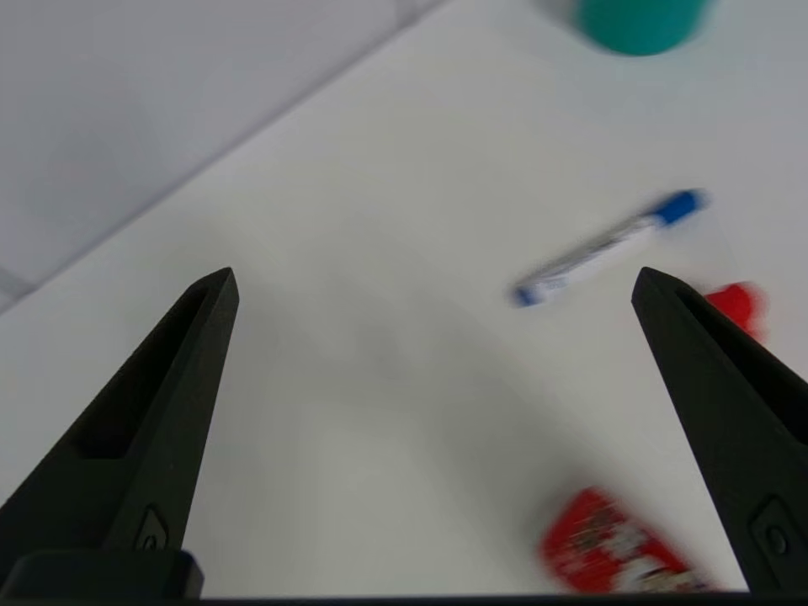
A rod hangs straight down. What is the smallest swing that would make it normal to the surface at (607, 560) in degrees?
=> approximately 2°
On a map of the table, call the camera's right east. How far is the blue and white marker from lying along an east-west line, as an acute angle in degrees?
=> approximately 28°
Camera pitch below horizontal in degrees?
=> approximately 65°
